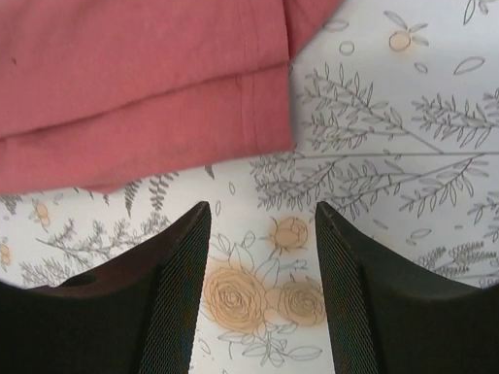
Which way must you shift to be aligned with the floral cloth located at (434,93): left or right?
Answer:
Right
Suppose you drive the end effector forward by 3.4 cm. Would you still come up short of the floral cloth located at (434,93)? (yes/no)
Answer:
Yes
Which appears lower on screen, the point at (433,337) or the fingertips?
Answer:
The point at (433,337)
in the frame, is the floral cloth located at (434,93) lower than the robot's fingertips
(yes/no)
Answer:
No
